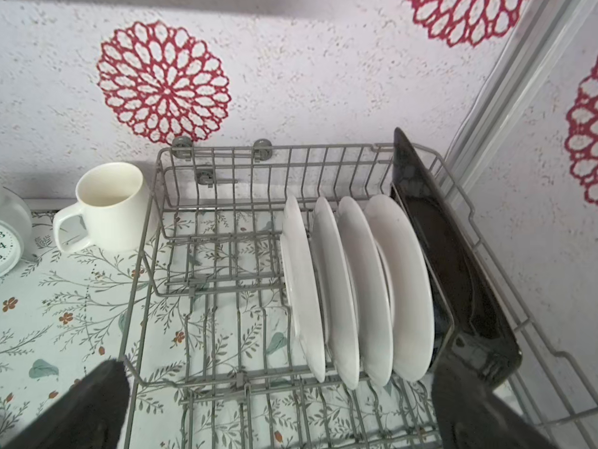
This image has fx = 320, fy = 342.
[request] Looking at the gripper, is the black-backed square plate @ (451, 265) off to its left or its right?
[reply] right
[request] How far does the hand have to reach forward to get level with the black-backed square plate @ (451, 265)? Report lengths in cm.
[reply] 14.5
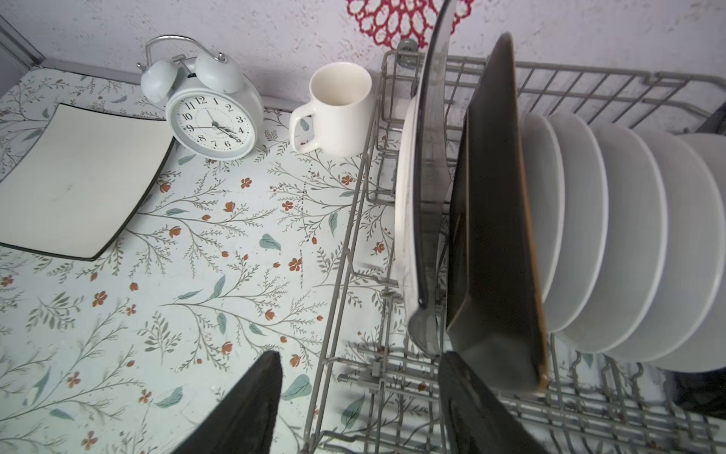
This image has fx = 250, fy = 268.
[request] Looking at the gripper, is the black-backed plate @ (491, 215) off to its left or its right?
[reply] right
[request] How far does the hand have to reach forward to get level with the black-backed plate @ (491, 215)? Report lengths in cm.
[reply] 5.5
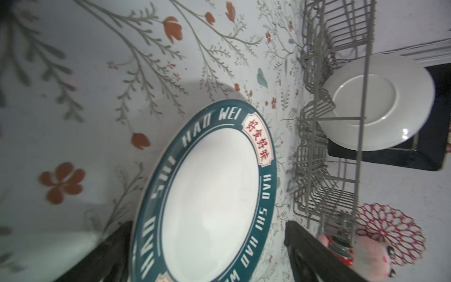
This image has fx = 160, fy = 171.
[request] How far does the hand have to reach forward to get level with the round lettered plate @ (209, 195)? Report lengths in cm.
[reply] 3.5
